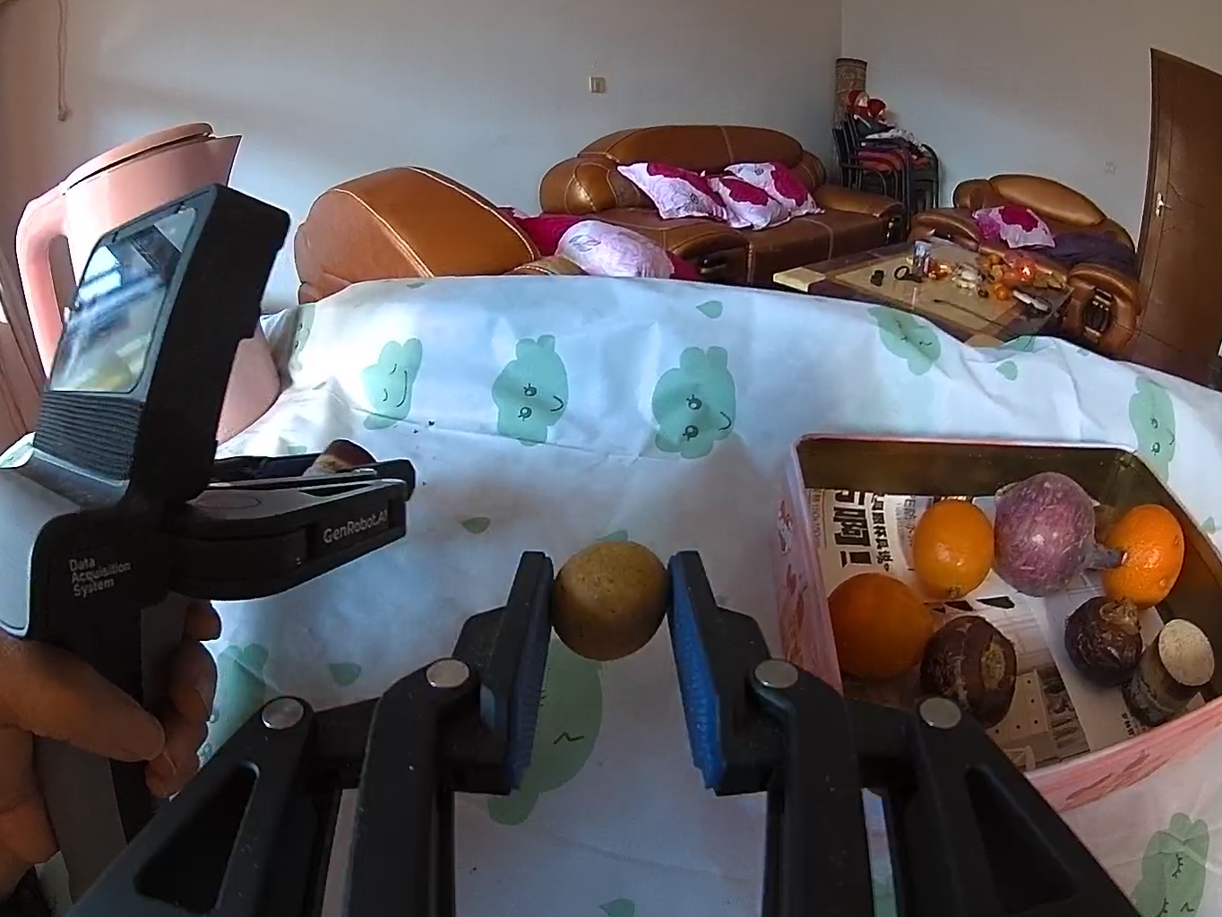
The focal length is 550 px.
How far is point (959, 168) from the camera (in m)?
3.174
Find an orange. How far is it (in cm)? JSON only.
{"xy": [879, 620], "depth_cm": 14.9}
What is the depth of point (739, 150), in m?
2.856
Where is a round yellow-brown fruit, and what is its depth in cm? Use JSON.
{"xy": [610, 592], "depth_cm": 10.8}
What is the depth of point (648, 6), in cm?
240.9
